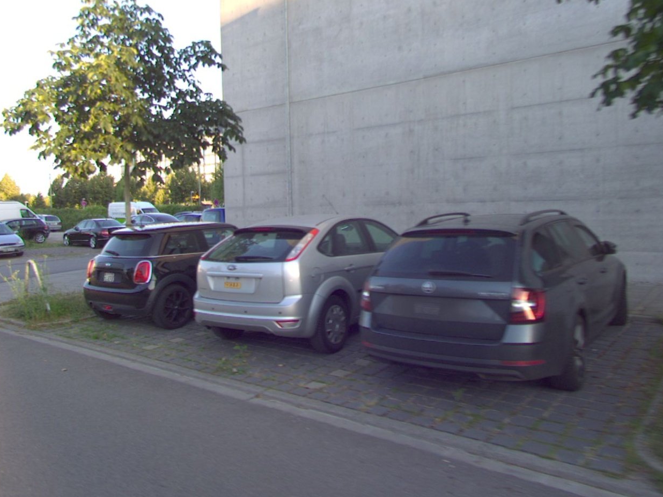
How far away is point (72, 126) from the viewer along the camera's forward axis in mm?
8700

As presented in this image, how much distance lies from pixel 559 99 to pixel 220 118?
6.36 meters

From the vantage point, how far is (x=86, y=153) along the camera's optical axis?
842 cm

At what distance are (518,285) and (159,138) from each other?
276 inches

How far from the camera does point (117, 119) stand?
882 centimetres

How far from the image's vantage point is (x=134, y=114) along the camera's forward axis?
8.99 m

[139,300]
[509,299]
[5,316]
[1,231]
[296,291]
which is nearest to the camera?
[509,299]

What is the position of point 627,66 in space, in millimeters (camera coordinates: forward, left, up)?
(4042, -2190, 1312)

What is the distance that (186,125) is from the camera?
32.0ft

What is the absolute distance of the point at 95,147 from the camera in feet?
27.4

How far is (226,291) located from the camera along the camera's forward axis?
5.75m

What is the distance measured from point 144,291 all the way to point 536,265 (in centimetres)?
500

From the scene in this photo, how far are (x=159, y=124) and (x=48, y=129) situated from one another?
1.81 m

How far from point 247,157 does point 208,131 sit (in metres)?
4.96

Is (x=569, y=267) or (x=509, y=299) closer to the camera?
(x=509, y=299)

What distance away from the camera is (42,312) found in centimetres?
822

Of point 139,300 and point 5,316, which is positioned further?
point 5,316

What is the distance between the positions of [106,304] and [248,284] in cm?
300

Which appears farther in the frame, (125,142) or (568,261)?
(125,142)

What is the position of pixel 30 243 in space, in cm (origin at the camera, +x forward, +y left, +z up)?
(2801, 1622, 26)

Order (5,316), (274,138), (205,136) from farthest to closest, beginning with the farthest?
(274,138), (205,136), (5,316)

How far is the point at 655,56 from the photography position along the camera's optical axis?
4.02 m

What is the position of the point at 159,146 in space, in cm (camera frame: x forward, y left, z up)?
(942, 311, 179)
